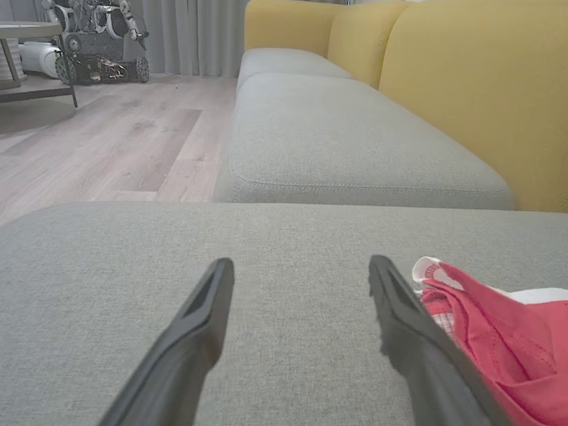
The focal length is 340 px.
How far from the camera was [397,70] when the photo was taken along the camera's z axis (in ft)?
4.36

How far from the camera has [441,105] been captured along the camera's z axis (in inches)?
38.95

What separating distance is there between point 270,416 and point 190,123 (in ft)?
6.60

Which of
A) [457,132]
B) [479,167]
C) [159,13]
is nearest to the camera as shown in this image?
[479,167]

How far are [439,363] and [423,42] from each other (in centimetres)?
128.1

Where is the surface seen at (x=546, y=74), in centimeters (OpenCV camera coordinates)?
(49.0, -26.0, 62.4)

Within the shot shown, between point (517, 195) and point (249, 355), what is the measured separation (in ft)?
2.24

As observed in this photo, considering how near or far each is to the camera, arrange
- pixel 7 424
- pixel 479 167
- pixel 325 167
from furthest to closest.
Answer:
pixel 479 167, pixel 325 167, pixel 7 424

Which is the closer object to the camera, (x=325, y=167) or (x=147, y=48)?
(x=325, y=167)

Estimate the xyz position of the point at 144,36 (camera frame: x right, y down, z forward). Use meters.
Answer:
(-1.156, -1.468, 2.978)

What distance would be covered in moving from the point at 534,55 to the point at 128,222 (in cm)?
78.1

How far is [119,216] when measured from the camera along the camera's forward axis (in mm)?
388

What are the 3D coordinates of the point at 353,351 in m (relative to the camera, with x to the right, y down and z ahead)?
(0.047, 0.093, 0.222)

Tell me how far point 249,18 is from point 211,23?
0.88 meters

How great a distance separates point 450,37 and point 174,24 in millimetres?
3022

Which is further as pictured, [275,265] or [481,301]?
[275,265]

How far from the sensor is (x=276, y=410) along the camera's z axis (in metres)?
0.19

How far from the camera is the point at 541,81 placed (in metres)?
0.63

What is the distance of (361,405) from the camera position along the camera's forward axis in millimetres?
191

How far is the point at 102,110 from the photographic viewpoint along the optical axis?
2.17m

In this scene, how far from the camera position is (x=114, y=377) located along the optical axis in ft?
0.67

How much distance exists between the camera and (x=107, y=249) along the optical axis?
0.33 m

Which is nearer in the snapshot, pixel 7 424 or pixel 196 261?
pixel 7 424
